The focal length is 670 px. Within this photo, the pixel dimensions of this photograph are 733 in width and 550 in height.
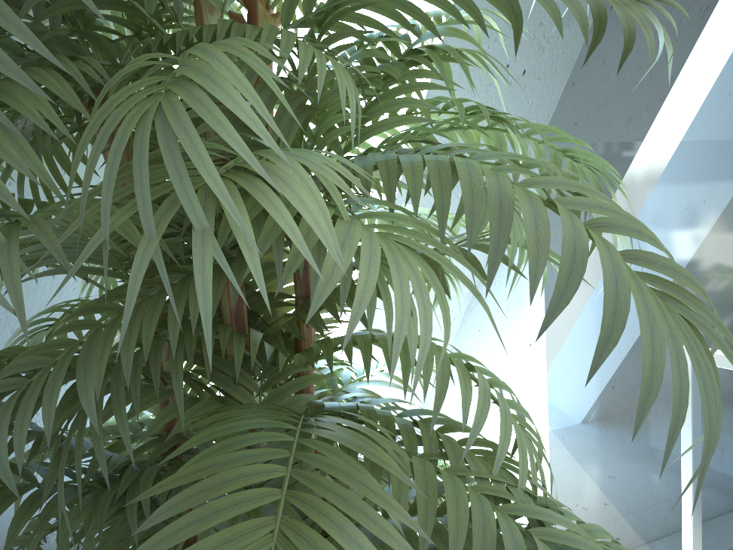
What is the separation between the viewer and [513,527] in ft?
1.66

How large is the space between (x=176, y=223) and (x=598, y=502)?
1699 mm

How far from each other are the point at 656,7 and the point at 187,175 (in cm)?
49

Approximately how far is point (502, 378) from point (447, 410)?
1.32ft

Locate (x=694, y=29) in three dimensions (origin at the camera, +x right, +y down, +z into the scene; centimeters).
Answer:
(74, -55, 150)

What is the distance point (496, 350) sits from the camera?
7.51ft

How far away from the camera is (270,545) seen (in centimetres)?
37

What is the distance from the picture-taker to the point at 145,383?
667mm

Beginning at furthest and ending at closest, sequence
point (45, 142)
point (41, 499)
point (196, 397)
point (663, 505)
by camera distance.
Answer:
1. point (663, 505)
2. point (45, 142)
3. point (196, 397)
4. point (41, 499)

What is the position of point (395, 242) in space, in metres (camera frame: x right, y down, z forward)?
(0.02, -0.02, 0.44)

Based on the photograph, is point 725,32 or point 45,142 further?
point 725,32

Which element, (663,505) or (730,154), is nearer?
(730,154)

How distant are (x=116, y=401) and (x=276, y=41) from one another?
13.4 inches

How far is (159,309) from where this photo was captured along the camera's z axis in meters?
0.58

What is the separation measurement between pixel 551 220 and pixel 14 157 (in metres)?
1.76

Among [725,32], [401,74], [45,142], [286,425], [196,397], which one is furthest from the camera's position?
[725,32]

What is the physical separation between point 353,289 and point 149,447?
29 cm

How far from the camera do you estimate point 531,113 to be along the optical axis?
191 cm

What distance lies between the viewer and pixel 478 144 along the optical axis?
75 cm

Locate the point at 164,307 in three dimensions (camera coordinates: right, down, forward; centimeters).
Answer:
(-21, 3, 71)

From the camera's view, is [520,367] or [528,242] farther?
[520,367]

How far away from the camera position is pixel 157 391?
22.2 inches

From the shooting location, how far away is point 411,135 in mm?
725
